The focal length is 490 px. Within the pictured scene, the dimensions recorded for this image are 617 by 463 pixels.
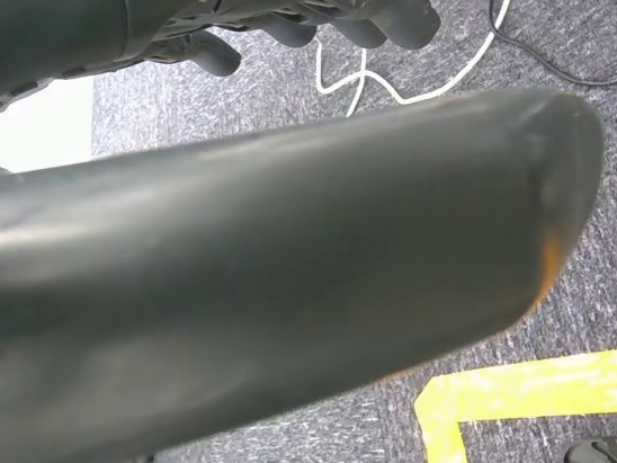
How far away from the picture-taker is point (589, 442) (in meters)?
0.427

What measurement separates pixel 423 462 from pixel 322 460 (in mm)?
142

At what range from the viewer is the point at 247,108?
78.9 cm

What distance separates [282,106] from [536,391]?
1.652ft

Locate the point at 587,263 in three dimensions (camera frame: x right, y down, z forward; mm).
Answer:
(247, 28, 441)

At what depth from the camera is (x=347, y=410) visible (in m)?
0.606

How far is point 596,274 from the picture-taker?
43.5cm

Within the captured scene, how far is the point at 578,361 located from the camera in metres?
0.446

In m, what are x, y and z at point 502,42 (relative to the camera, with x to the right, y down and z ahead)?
(0.204, -0.199, 0.527)

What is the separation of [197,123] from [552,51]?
582 millimetres

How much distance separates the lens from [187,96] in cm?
91.4

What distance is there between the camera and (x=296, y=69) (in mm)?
734

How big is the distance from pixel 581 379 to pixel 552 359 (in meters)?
0.028

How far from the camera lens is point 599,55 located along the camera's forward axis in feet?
1.521

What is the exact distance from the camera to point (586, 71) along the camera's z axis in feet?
1.538

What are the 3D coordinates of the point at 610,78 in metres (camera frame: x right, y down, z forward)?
(0.273, -0.138, 0.454)

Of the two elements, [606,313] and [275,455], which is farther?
[275,455]

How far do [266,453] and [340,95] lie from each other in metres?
0.505

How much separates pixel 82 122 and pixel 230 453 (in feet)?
2.689
